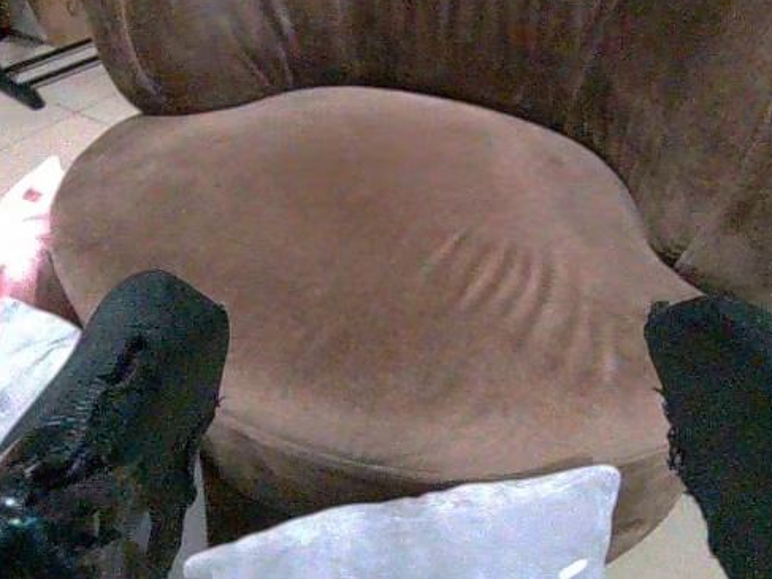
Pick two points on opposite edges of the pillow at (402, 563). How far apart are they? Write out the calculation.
Actual span ≈ 27.1 cm
Edges: (186, 574), (604, 553)
Span in pixels = √((604 − 186)² + (574 − 553)²) = 419 px
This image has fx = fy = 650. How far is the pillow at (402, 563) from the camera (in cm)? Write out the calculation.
Depth = focal length × actual span / span in pixels = 650 × 27.1 / 419 = 42.0 cm
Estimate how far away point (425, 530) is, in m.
0.408
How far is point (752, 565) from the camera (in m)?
0.078
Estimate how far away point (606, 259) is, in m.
0.586
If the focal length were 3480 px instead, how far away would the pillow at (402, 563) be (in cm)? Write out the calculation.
Depth = focal length × actual span / span in pixels = 3480 × 27.1 / 419 = 225.1 cm
